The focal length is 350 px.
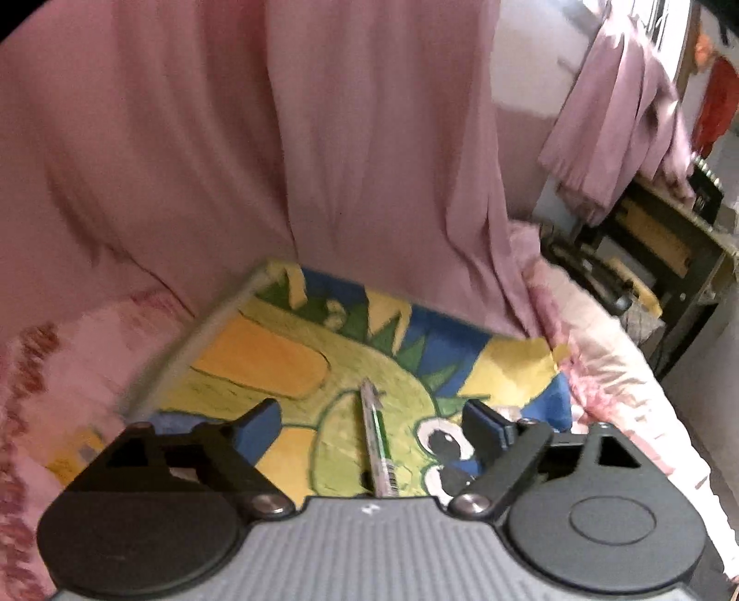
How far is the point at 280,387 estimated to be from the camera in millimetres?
285

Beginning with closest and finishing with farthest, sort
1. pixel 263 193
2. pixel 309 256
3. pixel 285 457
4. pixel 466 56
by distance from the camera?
pixel 285 457 < pixel 466 56 < pixel 263 193 < pixel 309 256

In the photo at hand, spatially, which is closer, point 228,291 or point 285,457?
point 285,457

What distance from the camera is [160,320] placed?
294mm

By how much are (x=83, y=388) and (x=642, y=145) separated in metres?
0.965

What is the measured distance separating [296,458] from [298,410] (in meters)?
0.045

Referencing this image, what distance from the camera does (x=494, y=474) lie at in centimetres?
6.9

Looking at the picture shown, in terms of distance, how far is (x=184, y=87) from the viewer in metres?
0.252

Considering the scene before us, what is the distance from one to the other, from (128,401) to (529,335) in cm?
44.6

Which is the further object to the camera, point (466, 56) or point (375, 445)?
point (466, 56)

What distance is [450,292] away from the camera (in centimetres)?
44.8

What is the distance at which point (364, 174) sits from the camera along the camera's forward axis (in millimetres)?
418

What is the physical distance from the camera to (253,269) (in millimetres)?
357

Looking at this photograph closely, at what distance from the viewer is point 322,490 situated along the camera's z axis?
0.223 m

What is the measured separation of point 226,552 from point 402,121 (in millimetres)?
453

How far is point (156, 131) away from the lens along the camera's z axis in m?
0.262

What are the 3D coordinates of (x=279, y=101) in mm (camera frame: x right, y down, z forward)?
(-94, -222, 286)

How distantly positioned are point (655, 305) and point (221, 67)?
2.548 feet

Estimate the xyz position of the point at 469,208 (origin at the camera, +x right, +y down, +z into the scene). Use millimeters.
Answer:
(131, -152, 432)

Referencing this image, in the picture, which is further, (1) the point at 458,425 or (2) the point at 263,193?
(2) the point at 263,193

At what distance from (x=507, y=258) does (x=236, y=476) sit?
0.474 m

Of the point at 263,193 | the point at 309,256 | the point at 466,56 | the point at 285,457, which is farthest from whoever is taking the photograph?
the point at 309,256

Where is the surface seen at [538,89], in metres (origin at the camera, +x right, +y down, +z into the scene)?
(0.306, -0.427, 0.467)
